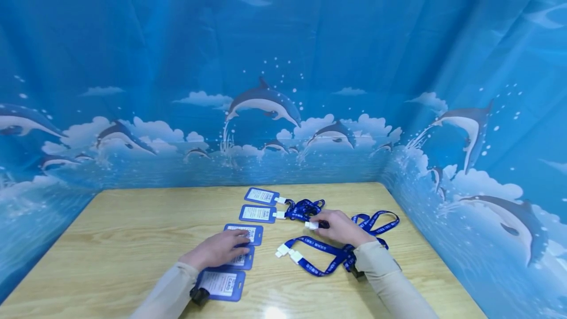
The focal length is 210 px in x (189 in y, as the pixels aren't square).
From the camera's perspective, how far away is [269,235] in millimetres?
595

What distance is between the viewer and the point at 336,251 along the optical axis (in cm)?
56.2

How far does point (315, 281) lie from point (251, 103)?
499mm

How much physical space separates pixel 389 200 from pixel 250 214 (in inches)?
19.32

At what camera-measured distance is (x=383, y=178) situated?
0.81 metres

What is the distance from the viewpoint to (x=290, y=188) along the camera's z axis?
772 millimetres

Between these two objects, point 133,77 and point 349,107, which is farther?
point 349,107

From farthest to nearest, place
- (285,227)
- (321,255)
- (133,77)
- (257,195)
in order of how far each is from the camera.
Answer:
(257,195)
(285,227)
(321,255)
(133,77)

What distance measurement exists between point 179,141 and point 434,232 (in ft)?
2.49

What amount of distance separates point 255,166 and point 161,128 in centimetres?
28.6

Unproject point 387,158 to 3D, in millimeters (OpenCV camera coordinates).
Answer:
(364, -7, 738)

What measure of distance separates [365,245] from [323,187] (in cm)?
35.0

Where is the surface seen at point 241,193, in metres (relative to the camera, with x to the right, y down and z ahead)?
(-0.149, 0.129, 0.727)

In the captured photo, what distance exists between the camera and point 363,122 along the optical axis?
23.85 inches

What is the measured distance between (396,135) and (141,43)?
27.66 inches

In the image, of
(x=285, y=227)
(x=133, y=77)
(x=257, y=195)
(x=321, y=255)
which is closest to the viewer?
(x=133, y=77)

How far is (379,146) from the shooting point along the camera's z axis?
67.7cm

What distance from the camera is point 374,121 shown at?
60.4 cm

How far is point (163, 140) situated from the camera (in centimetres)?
56.5

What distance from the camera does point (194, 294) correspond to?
39.9 centimetres

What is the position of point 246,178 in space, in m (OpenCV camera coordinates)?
(-0.131, 0.073, 0.726)

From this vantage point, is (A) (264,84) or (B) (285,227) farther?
(B) (285,227)

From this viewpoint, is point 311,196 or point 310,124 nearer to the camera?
point 310,124
